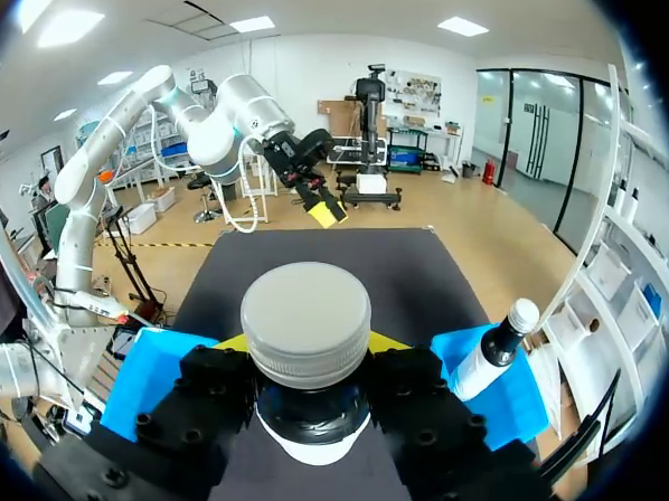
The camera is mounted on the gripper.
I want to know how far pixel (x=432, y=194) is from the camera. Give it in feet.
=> 10.0 feet
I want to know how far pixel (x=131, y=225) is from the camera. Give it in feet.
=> 6.6 feet
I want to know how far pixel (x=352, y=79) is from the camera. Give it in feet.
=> 10.9 feet
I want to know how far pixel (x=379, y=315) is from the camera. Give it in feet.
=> 1.5 feet
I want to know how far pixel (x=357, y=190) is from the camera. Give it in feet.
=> 8.4 feet
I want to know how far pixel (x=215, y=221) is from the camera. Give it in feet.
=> 7.6 feet
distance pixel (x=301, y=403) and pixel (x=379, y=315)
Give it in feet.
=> 1.3 feet
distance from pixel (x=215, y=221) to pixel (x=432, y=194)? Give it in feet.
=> 9.2 feet
